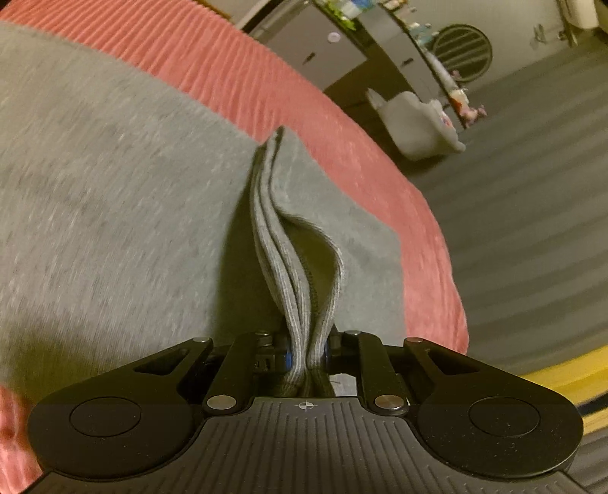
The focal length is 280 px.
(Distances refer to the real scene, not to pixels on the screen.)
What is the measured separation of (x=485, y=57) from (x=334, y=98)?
111.5 cm

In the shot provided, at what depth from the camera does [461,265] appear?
4.122 feet

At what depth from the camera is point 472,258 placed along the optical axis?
1232mm

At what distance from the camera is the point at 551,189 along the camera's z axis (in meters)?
1.009

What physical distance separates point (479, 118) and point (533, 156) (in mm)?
467

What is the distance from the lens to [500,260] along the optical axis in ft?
3.700

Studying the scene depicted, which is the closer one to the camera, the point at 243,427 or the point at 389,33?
the point at 243,427

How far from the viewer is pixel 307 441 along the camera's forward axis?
0.051 m

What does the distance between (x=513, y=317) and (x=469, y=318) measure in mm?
216

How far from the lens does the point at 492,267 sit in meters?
1.147

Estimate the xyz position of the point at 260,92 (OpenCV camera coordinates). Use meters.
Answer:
(-0.067, -0.215, 0.339)

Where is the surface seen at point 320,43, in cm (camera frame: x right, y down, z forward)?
(4.6, -97.4, 108.0)

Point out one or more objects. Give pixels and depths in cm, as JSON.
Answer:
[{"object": "round fan", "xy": [462, 53], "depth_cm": 130.2}, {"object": "striped grey floor", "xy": [532, 213], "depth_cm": 106.5}, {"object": "white plush toy", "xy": [422, 125], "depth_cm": 121.1}, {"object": "red ribbed bedspread", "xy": [236, 76], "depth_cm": 31.3}]

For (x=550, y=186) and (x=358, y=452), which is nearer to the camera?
(x=358, y=452)

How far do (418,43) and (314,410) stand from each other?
5.672 ft

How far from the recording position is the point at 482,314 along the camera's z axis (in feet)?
3.649

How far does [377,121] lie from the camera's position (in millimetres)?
1462

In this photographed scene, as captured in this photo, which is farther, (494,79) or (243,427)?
(494,79)
